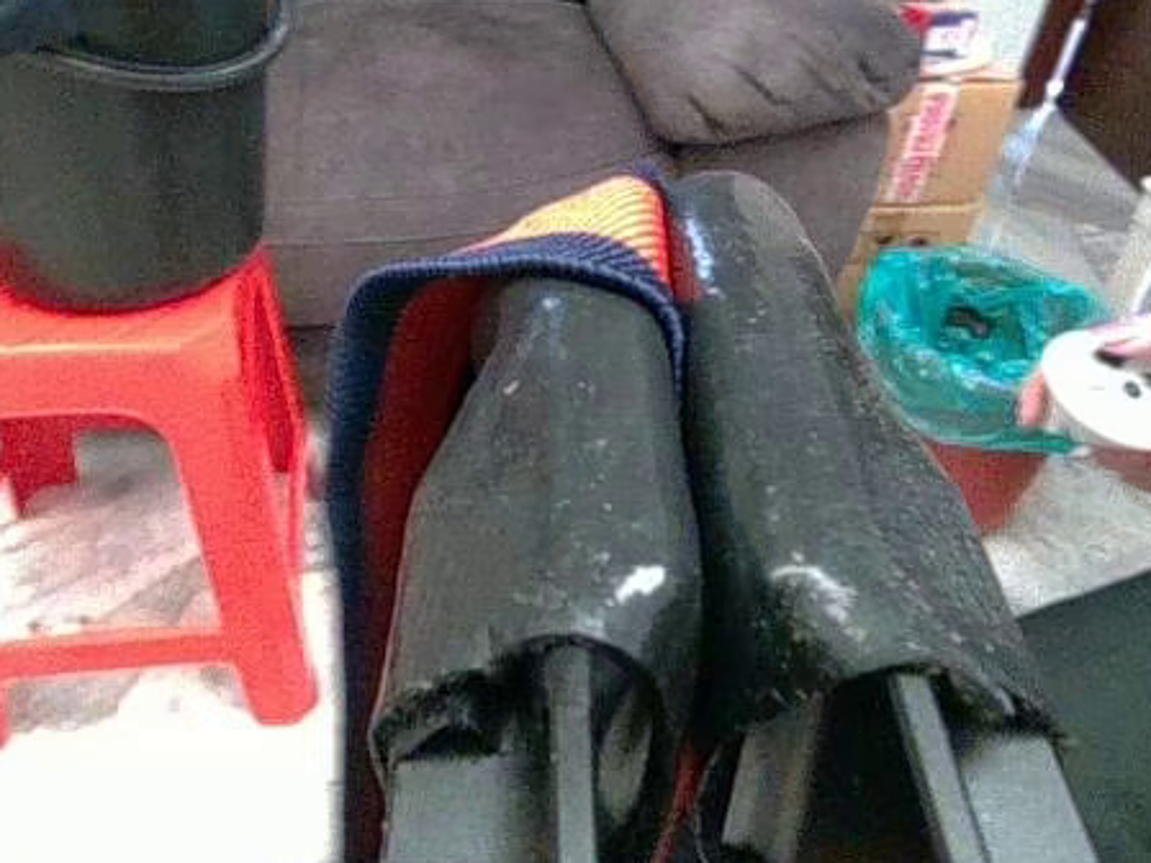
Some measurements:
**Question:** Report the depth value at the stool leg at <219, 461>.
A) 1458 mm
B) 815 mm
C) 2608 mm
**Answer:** B

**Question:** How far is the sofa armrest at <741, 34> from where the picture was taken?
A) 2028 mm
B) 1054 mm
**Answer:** B

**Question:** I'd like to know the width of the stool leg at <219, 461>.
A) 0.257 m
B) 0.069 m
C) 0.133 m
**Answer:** B

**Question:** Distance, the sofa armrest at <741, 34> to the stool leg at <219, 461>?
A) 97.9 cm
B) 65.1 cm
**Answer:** B

